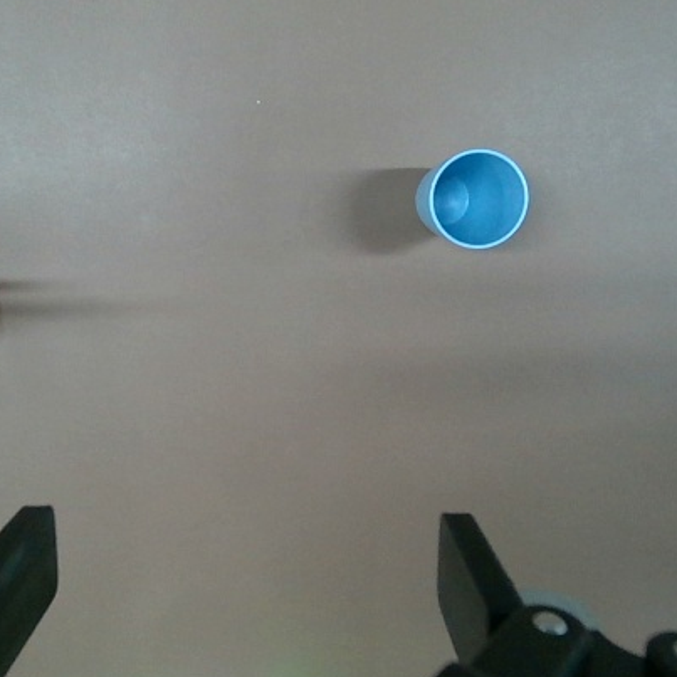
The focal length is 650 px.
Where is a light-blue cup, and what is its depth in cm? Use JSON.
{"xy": [472, 199], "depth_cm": 60.0}
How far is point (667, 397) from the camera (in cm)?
65.8
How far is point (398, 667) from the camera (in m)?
0.693
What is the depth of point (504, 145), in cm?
61.5
